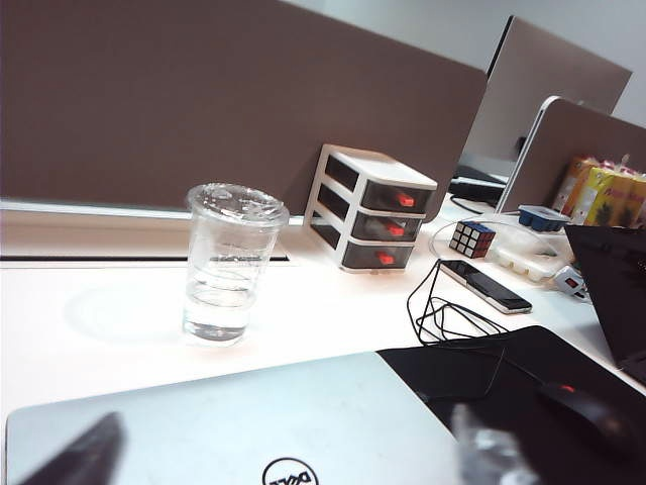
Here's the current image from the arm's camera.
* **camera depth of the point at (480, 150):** 51.8 inches
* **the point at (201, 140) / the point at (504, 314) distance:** 20.8 inches
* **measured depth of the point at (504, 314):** 28.1 inches
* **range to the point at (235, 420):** 13.9 inches
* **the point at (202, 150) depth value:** 26.5 inches
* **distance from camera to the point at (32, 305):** 17.3 inches
